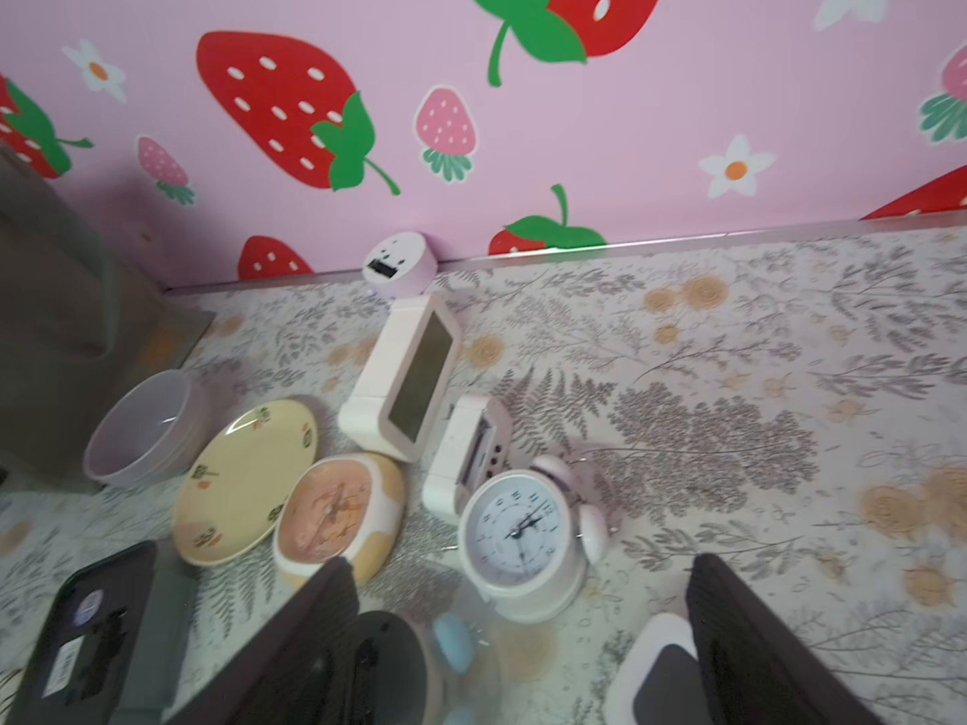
Input: How far away along the pointing direction is the white twin-bell alarm clock at (517, 539) from the gripper fingertips? Answer in meters. No need to be exact. Digits only.
Output: 0.14
